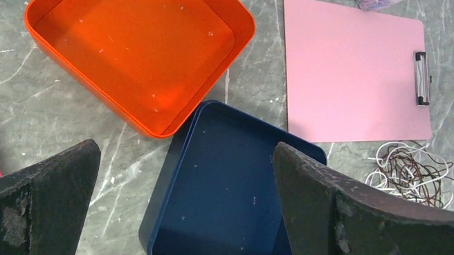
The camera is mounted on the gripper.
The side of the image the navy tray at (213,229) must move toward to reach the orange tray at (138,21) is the left.
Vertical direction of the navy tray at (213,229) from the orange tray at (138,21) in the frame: down
